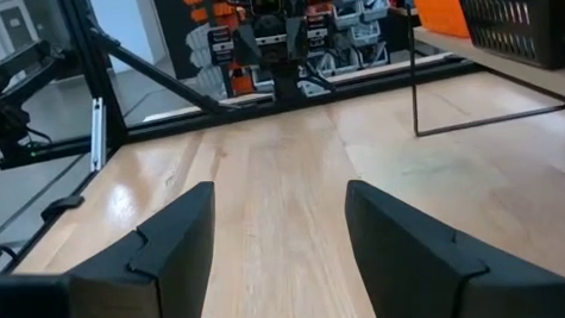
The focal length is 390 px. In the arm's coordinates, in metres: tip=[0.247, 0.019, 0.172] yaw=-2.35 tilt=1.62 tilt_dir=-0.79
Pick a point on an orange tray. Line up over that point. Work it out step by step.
Orange tray: at (443, 19)
Going straight down, the gripper lands: below the picture
Error right in the picture: about 0.201 m
Error up in the picture: about 0.313 m
Picture right, in the arm's axes = (cos(yaw), sin(yaw)) = (cos(-2.35), sin(-2.35)) = (-0.703, -0.711)
Picture up, in the arm's axes = (-sin(yaw), cos(yaw)) = (0.711, -0.703)
Move = error right * picture right + error up * picture up = 0.201 * (-0.703, -0.711) + 0.313 * (0.711, -0.703) = (0.081, -0.363) m
New position = tip + move = (0.247, 0.019) + (0.081, -0.363) = (0.328, -0.344) m
Length of the move = sqrt(0.081^2 + (-0.363)^2) = 0.372 m
Lined up already (within 0.02 m)? 0.372 >= 0.02, so no
